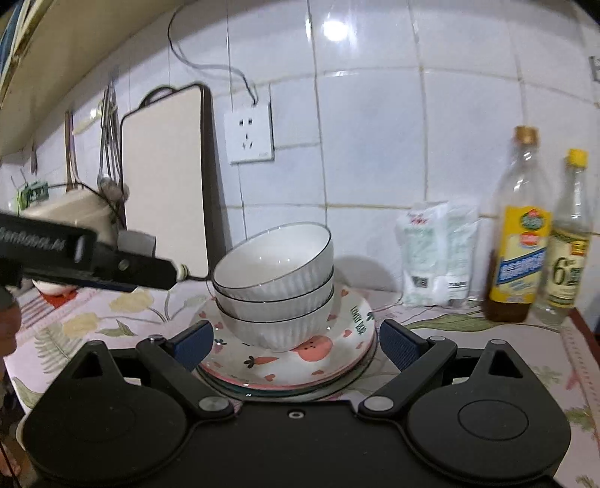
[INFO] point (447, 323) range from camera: 325 millimetres
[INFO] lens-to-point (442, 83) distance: 280 millimetres
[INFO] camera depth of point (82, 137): 620 millimetres
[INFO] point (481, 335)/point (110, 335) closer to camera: Point (481, 335)
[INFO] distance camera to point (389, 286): 428 millimetres
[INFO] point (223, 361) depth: 268 millimetres
